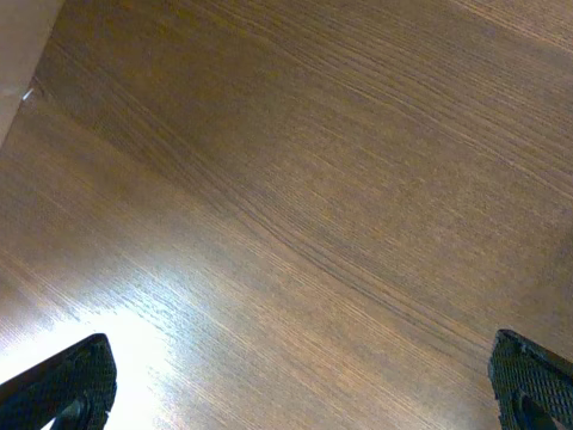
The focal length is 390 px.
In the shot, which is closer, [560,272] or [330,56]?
[560,272]

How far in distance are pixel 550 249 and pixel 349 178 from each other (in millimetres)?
184

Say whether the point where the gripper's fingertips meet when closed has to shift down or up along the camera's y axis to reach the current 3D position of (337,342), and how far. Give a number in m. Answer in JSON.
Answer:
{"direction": "down", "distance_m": 0.088}

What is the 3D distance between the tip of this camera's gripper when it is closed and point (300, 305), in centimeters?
29.1

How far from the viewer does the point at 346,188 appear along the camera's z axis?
0.369 meters

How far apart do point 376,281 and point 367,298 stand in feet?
0.060

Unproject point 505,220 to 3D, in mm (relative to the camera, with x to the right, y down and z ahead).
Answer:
(191, 5, 326)

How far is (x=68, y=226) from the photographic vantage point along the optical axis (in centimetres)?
46.8

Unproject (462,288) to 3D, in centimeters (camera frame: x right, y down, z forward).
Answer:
(15.7, 6.5, 33.6)

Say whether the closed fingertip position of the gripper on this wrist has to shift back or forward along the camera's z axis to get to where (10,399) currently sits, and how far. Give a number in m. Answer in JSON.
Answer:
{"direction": "back", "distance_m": 0.028}

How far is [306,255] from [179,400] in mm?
213

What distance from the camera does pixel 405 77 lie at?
354 mm

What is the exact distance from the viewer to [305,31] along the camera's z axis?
384 millimetres

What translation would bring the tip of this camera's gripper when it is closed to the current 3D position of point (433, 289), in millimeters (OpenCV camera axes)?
(129, 33, 248)

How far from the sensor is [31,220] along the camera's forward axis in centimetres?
48.5

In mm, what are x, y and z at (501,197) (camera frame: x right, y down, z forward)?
(188, -15, 328)

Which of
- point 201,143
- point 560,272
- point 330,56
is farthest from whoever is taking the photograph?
point 201,143

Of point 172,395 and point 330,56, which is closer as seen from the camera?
point 330,56

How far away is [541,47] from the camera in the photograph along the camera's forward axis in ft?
1.048

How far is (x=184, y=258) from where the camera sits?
1.381 ft

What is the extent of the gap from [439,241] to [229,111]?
0.246 meters

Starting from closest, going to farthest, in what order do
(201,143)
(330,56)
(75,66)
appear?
1. (330,56)
2. (201,143)
3. (75,66)

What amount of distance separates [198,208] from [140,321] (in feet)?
0.474

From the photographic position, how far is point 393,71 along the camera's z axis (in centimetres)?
35.7

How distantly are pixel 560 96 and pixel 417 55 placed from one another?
0.126 m

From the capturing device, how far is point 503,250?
1.072 feet

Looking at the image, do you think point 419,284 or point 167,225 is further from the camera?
point 167,225
